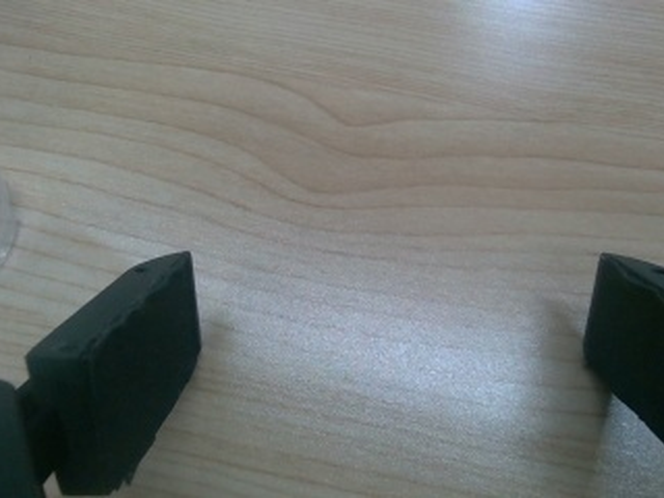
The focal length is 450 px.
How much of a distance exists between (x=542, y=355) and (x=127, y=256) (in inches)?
3.98

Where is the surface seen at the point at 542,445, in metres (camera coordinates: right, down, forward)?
(0.043, 0.040, 0.089)

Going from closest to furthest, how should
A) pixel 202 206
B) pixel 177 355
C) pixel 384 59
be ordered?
pixel 177 355 → pixel 202 206 → pixel 384 59

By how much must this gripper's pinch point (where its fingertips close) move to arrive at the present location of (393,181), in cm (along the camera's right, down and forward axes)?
(0.3, -2.7, 0.9)

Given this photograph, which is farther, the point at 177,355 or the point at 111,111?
the point at 111,111

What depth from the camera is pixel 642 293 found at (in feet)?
0.232

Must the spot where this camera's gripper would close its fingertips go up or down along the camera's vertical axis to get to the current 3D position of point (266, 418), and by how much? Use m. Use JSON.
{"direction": "down", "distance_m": 0.027}

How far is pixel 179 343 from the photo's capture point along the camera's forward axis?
82 mm

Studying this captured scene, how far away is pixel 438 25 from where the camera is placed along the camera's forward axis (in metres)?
0.149

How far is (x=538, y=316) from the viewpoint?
0.333ft

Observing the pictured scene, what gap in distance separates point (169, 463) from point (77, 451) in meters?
0.034

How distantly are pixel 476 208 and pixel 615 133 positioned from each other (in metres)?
0.050

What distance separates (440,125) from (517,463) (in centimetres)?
8.9

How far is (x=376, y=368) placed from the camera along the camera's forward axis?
0.321ft

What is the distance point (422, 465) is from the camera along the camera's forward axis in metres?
0.089

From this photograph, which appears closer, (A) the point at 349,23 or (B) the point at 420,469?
(B) the point at 420,469

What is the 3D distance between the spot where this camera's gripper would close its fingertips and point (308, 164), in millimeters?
39

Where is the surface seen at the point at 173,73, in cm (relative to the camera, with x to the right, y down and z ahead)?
(-5.0, -5.5, 14.3)

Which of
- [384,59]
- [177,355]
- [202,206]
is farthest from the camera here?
[384,59]

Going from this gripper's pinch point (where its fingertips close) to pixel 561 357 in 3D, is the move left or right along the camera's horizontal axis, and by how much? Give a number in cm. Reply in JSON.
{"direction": "right", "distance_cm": 3.7}

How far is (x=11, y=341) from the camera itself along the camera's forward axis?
0.343 ft

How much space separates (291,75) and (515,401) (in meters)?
0.111

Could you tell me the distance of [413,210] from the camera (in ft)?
0.380

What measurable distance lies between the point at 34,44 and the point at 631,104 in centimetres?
19.0

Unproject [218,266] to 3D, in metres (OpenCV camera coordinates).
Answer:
(-0.027, 0.004, 0.111)

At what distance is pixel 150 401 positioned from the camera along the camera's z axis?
73mm

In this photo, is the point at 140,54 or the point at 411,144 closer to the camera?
the point at 411,144
